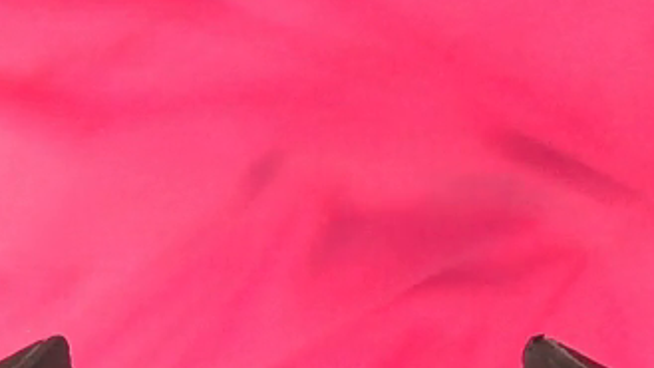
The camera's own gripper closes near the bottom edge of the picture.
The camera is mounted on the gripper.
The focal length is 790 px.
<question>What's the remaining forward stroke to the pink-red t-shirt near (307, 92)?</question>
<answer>97 mm.</answer>
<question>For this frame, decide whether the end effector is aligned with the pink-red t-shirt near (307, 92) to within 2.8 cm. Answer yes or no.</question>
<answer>Yes.</answer>
